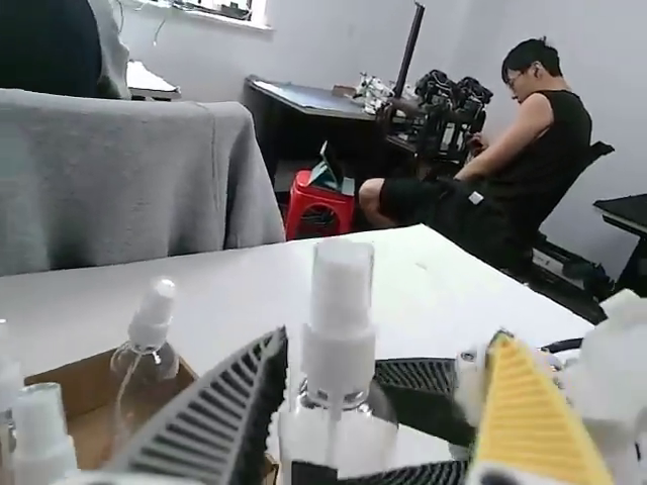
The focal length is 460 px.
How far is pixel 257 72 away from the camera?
7.398ft

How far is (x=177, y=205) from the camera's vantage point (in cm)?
54.4

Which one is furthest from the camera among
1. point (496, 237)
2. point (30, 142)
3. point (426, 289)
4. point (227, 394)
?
point (496, 237)

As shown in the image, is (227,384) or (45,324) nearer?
(227,384)

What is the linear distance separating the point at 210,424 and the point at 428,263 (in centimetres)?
60.8

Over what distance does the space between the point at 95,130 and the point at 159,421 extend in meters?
0.435

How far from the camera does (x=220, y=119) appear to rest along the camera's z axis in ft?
1.713

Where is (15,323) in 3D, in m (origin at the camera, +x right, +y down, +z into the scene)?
(-0.295, 0.076, 0.436)

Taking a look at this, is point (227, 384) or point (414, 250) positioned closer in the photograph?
point (227, 384)

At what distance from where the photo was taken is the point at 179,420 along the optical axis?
8.9cm

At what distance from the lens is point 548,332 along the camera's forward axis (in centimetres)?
54.9

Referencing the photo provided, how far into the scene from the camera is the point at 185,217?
21.96 inches

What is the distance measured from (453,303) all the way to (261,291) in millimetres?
243

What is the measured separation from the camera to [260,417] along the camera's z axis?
0.096 m

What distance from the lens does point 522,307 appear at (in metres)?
0.591

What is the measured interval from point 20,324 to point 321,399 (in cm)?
42.9

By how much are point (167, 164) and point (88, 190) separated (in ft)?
0.278

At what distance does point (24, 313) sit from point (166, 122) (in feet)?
0.778

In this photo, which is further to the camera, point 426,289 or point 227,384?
point 426,289

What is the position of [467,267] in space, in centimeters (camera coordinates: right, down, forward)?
(21.1, 3.4, 67.6)

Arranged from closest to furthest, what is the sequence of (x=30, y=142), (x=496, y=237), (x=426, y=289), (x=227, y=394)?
(x=227, y=394) → (x=30, y=142) → (x=426, y=289) → (x=496, y=237)

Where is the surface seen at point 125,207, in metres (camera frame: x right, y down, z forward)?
(-0.223, -0.041, 0.513)

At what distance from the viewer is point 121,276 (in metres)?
0.529
